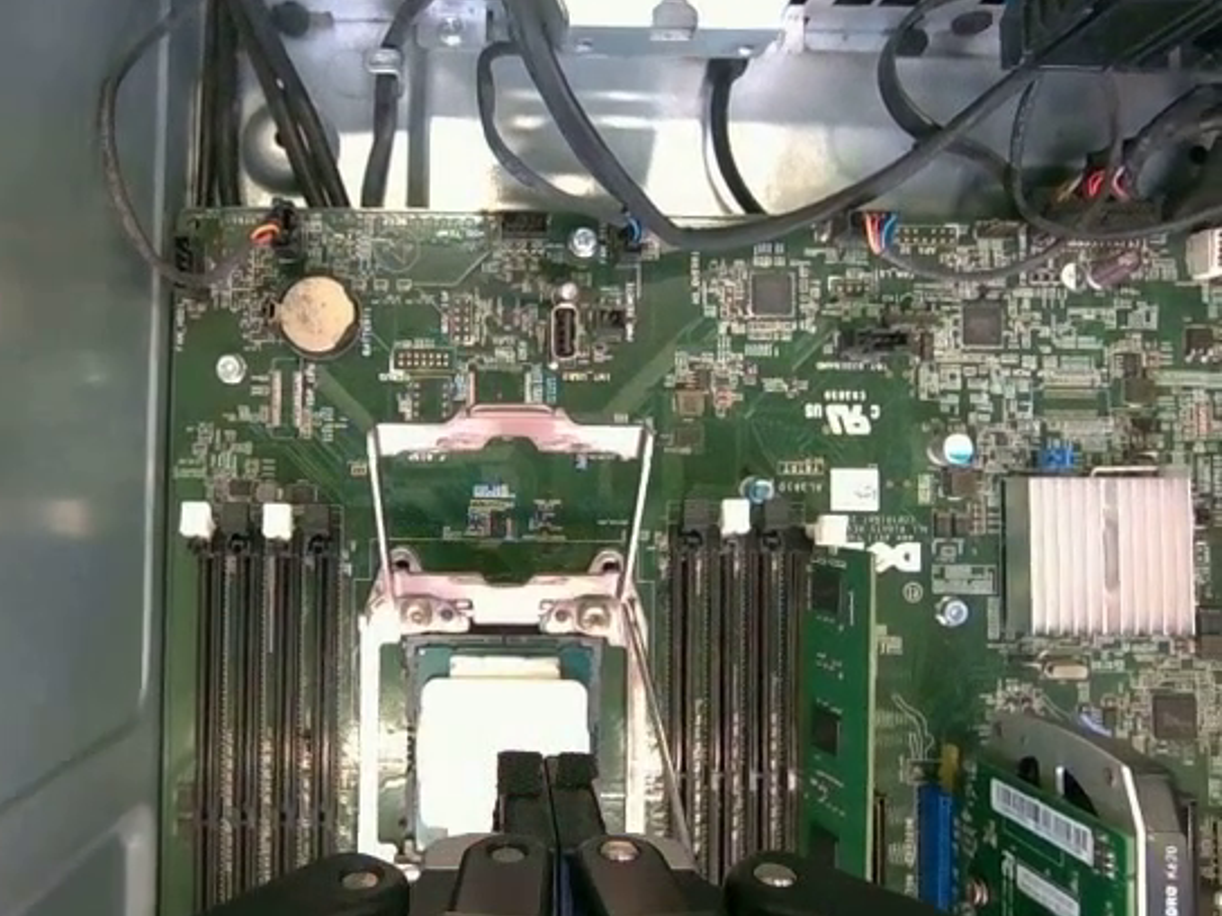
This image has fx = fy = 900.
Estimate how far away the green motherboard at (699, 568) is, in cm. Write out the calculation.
Physical size ≈ 15.5 cm
Endpoints: (687, 838), (715, 255)
Apparent size = sqrt((715 - 687)^2 + (838 - 255)^2) = 584 px
Distance from the camera = focal length * physical size / apparent size = 900 * 15.5 / 584 = 23.9 cm
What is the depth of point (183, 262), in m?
0.23
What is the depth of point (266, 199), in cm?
25.9
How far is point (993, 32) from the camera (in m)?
0.26
